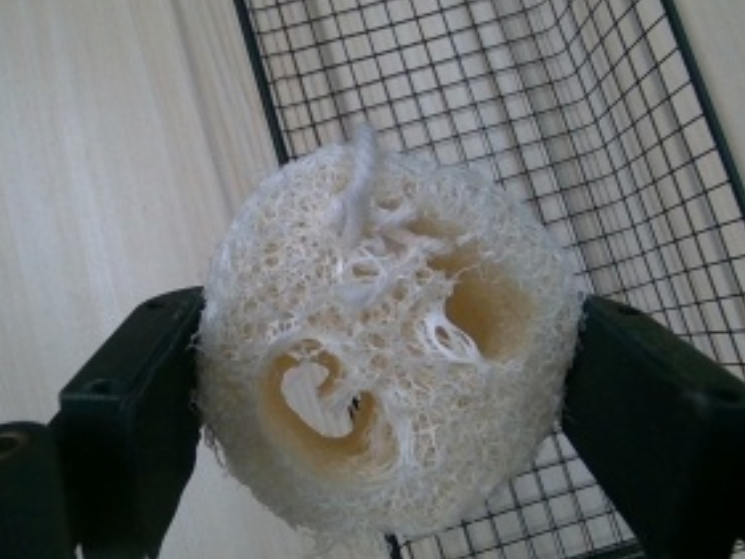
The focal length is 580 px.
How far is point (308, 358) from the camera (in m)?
0.075
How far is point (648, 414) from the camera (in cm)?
7.0
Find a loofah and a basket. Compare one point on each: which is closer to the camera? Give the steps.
Loofah: pixel (391, 319), depth ~ 7.3 cm
Basket: pixel (515, 67), depth ~ 27.8 cm
Compare the depths: 7.3 < 27.8
Answer: loofah
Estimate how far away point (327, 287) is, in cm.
7.3
